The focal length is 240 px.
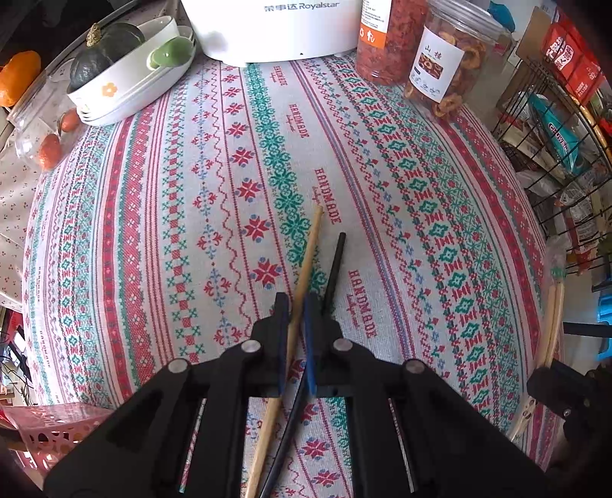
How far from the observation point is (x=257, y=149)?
6.28 inches

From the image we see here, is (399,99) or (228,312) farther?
(399,99)

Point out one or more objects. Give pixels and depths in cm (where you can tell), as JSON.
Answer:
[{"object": "black chopstick", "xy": [336, 257], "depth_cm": 13.3}, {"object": "pink perforated basket", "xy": [58, 425]}, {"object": "dark squash", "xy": [114, 48]}, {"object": "patterned tablecloth", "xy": [160, 214], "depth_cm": 14.7}, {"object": "white cooker", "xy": [275, 26]}, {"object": "wooden chopstick", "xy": [310, 244], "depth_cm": 13.6}]

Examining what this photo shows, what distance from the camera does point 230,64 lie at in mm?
200

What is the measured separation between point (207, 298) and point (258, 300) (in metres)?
0.032

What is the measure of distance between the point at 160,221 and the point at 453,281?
0.200 meters

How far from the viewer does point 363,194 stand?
0.145m

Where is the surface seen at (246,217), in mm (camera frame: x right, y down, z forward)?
(-31, -15, 144)

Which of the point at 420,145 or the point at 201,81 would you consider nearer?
the point at 420,145

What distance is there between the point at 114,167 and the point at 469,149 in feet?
1.073

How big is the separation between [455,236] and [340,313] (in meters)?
0.093

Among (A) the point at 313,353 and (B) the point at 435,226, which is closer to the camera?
(A) the point at 313,353

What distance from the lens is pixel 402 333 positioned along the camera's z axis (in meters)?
0.117

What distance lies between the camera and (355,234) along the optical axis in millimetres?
137

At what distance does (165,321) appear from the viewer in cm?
12.5

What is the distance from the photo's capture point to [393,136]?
0.523ft

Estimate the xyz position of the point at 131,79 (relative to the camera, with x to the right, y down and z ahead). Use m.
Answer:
(-0.155, -0.152, 0.140)

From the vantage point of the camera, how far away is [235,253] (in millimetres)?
137
